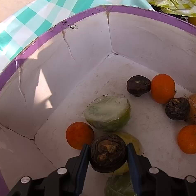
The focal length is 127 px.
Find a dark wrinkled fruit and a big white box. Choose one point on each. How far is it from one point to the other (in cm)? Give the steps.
Dark wrinkled fruit: at (107, 155), depth ~ 10.4 cm
Big white box: at (88, 53), depth ~ 20.6 cm
Gap in the image plane ~ 15.1 cm
Depth gap = 20.6 - 10.4 = 10.2 cm
Distance = sqrt(gap in the image plane**2 + depth gap**2) = sqrt(15.1**2 + 10.2**2) = 18.2 cm
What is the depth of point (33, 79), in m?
0.149
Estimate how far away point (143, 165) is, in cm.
8.8
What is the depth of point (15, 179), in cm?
7.6
